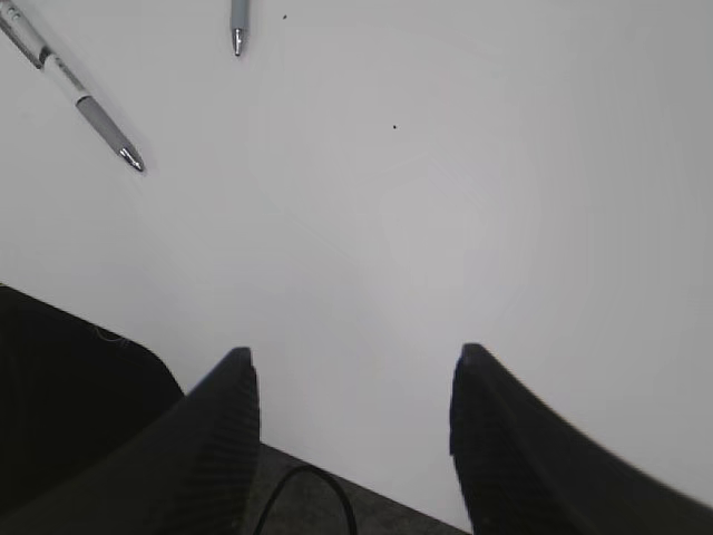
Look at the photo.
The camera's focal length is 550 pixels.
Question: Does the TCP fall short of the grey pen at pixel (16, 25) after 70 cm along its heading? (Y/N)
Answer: N.

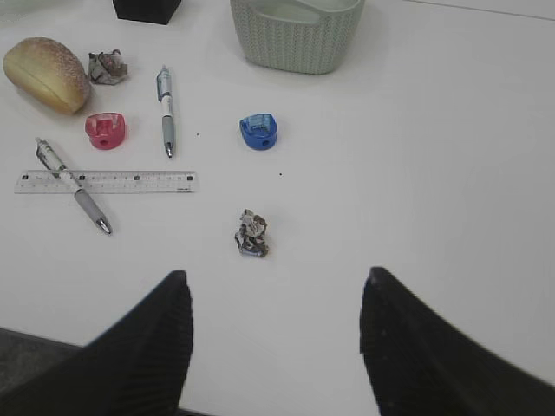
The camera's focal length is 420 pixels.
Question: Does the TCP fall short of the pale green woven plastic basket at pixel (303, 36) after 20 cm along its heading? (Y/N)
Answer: Y.

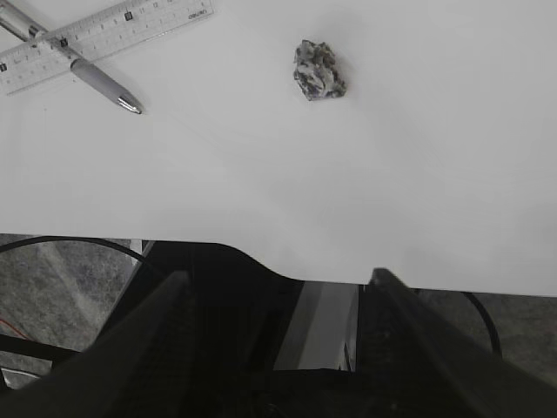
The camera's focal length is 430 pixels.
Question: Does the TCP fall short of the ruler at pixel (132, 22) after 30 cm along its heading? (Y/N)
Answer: N.

